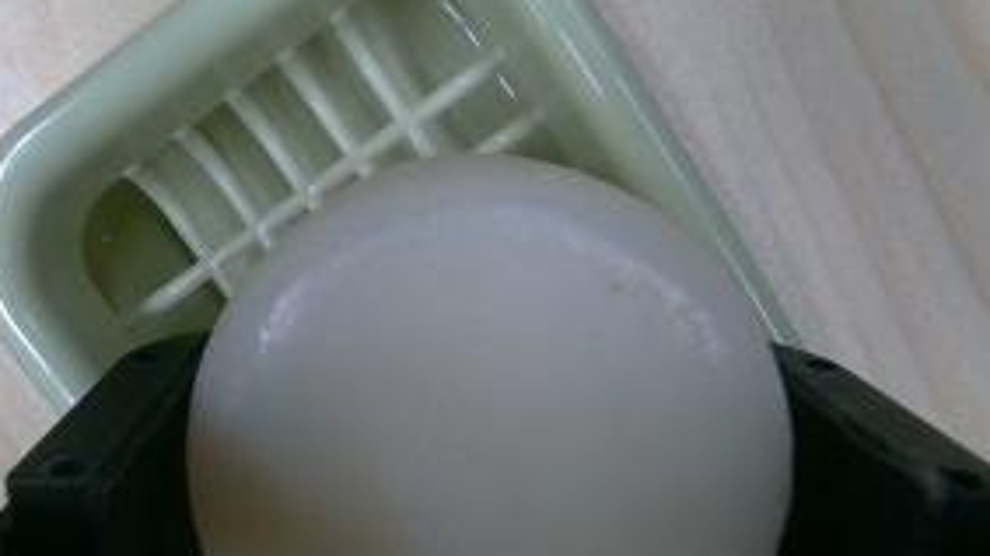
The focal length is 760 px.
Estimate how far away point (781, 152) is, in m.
0.124
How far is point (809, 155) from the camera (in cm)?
12.4
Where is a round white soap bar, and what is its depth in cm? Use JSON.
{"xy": [491, 438], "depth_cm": 6.9}
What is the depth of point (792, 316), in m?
0.129
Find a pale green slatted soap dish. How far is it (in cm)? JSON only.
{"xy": [162, 180], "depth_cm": 11.2}
